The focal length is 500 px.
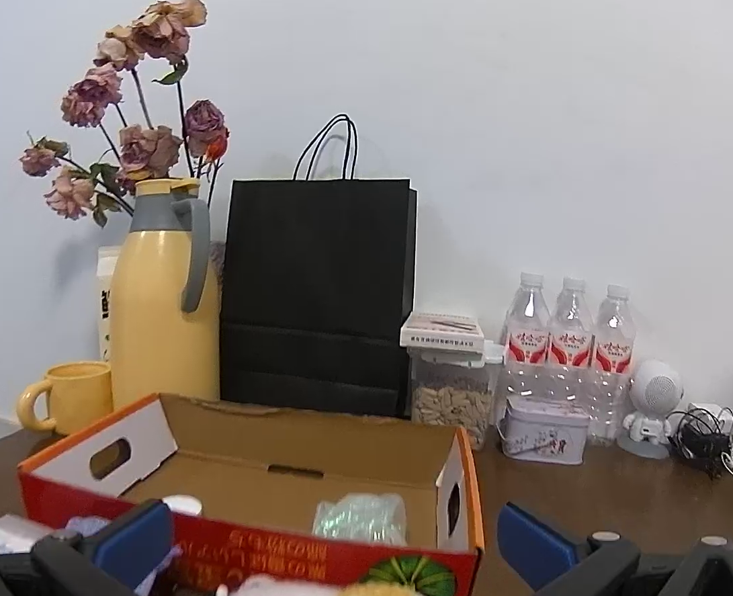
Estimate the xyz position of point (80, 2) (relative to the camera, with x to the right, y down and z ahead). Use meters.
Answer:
(-0.599, -0.689, 0.827)

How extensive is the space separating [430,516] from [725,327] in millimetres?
573

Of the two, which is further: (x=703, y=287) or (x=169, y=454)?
(x=703, y=287)

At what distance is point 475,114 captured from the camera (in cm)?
69.8

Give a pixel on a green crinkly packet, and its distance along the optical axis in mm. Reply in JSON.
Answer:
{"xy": [360, 517], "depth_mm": 289}

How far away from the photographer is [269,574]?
26.3 centimetres

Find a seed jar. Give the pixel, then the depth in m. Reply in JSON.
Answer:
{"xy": [454, 396], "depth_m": 0.600}

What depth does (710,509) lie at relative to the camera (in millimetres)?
437

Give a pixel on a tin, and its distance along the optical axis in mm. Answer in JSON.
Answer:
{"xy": [541, 433], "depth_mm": 574}

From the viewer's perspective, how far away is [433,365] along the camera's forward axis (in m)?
0.606

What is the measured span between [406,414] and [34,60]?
42.97 inches

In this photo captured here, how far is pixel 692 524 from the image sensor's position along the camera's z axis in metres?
0.408

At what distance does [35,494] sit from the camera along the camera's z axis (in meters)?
0.282

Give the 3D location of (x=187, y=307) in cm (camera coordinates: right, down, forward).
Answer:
(-19.9, 0.7, 53.5)

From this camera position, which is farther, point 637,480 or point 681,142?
point 681,142

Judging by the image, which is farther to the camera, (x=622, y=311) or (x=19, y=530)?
(x=622, y=311)

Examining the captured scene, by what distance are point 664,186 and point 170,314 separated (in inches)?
27.73

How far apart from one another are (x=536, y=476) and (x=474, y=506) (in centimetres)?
27.0

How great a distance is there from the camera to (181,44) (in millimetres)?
491

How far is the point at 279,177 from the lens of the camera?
764 millimetres
